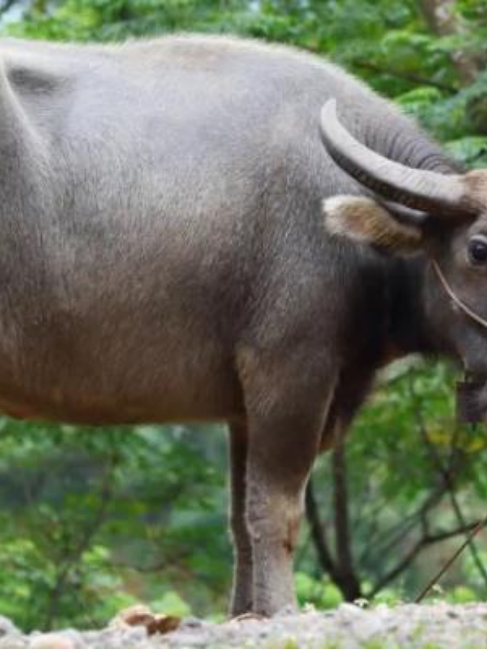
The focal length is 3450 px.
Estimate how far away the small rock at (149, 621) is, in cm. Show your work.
Edges: (116, 613), (179, 627)
Real span: about 27.0 cm
Span in pixels = sqrt((179 - 116)^2 + (627 - 613)^2) = 65 px
Depth = focal length * real span / span in pixels = 3450 * 27.0 / 65 = 1433.1 cm
